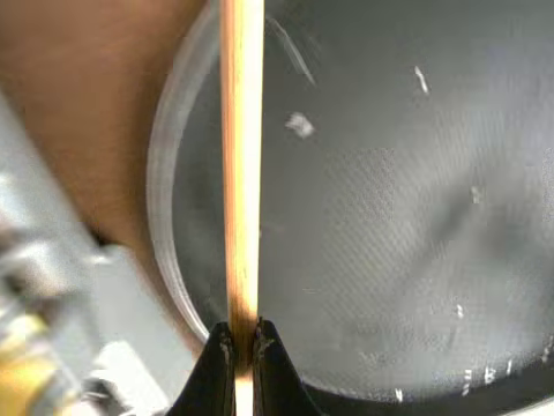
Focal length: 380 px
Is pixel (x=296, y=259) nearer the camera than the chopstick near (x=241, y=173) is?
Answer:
no
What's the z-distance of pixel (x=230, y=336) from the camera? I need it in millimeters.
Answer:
83 millimeters
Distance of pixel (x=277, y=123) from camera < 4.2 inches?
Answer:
no
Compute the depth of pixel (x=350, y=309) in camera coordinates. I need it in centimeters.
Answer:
27.5 centimeters
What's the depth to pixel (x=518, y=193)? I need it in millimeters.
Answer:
252 millimeters
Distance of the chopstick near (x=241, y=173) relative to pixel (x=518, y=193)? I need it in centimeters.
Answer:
23.8 centimeters
